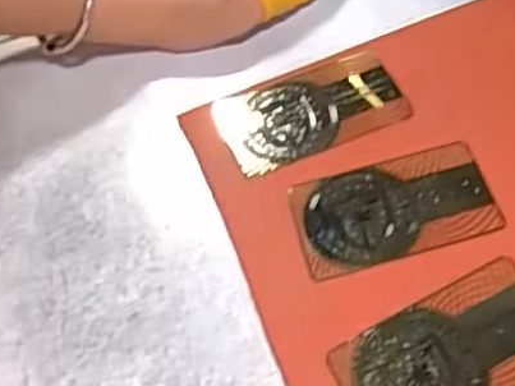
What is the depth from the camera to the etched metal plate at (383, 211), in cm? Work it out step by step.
Edge pixels: (299, 238), (486, 182)
Physical span across the line of sight ≈ 8.6 cm
Span in pixels = √((486 - 299)² + (238 - 182)²) = 195 px
Focal length ≈ 770 px
Depth = focal length · physical span / span in pixels = 770 · 8.6 / 195 = 34.0 cm
